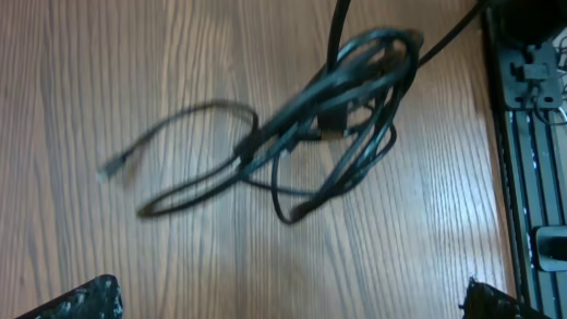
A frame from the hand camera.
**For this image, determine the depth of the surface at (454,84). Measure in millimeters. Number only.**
402

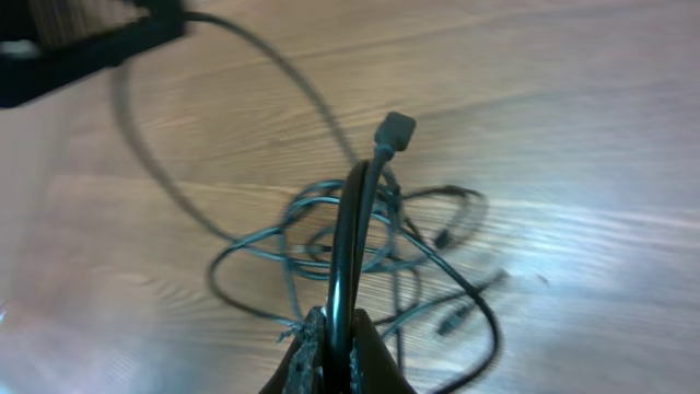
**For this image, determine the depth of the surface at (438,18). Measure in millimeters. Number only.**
446

